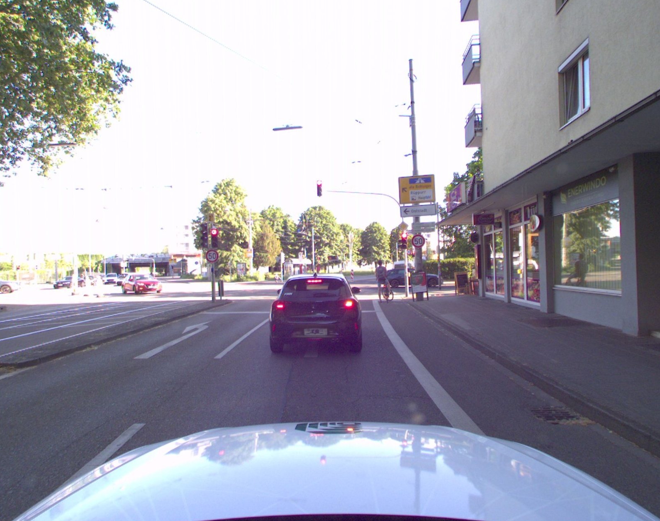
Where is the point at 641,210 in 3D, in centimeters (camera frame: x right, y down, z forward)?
(541, -85, 715)

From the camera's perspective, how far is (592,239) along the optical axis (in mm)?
9862

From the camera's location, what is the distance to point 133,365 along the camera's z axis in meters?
6.44

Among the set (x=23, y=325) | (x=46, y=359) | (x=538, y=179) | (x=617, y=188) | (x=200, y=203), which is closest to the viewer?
(x=46, y=359)

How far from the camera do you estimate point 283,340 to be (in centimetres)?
706

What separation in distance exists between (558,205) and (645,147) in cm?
338

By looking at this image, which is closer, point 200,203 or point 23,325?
point 23,325

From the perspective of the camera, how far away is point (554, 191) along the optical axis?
34.3 ft

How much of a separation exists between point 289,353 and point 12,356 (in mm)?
5040

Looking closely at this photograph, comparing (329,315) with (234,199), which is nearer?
(329,315)

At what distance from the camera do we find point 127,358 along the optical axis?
6.90 metres

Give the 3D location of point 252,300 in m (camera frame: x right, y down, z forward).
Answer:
(-3.83, 1.96, 19.68)

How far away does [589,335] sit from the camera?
23.9 ft

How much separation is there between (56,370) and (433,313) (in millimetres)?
9504

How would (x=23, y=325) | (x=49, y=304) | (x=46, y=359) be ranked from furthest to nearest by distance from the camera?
(x=49, y=304)
(x=23, y=325)
(x=46, y=359)

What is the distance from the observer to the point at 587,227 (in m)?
10.1

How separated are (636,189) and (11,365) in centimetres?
1078

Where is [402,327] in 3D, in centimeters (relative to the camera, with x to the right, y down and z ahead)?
(179, 166, 1009)

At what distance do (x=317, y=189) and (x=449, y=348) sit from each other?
14590mm

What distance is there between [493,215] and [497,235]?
2.43 ft

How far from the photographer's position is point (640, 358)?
5.63m

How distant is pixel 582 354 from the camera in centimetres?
602

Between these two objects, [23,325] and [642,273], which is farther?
[23,325]
